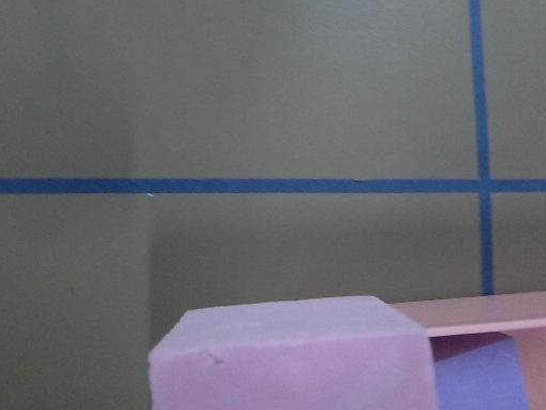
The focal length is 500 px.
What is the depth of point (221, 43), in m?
0.35
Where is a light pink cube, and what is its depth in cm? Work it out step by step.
Location: (331, 353)
Endpoints: (150, 353), (430, 353)
Span in pixels = 430 - 150 = 280 px
Real span: about 7.4 cm
Depth = focal length * real span / span in pixels = 500 * 7.4 / 280 = 13.2 cm
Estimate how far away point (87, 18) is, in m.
0.34
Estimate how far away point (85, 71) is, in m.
0.33
